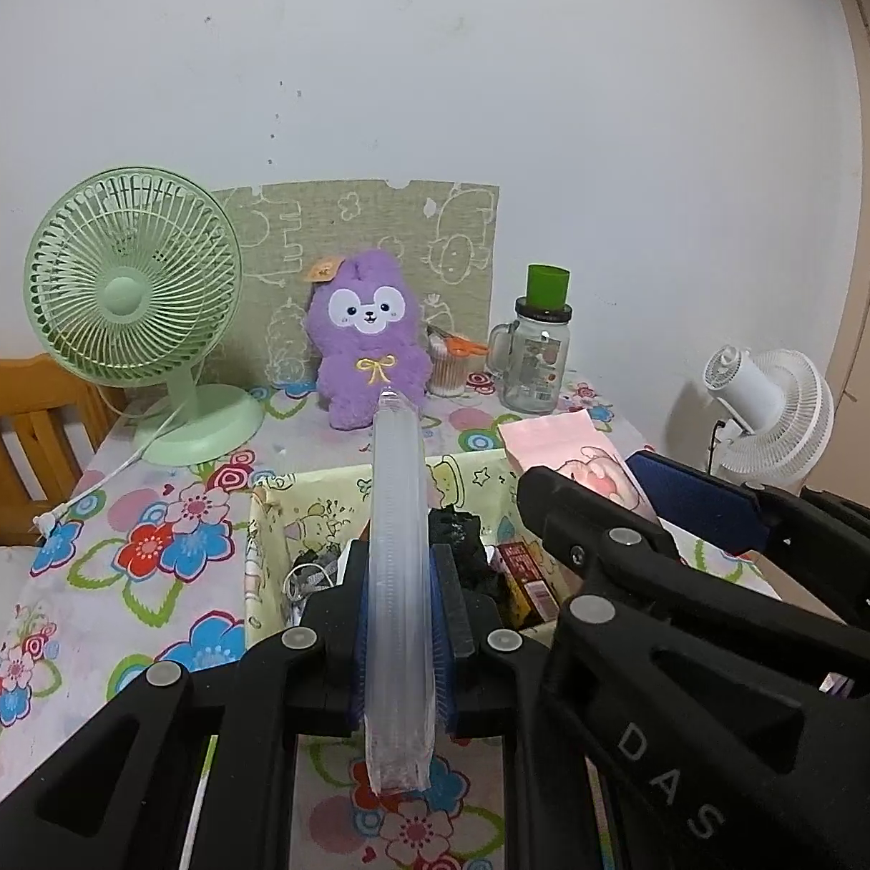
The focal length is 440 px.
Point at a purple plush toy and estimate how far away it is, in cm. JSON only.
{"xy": [365, 341], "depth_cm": 49.6}
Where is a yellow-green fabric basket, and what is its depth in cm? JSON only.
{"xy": [262, 513], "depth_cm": 26.8}
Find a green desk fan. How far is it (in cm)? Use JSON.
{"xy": [133, 298], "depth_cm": 31.3}
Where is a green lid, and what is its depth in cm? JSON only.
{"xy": [547, 287], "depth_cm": 47.6}
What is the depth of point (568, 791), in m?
0.041
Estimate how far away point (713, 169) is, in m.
0.517
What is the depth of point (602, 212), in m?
0.554
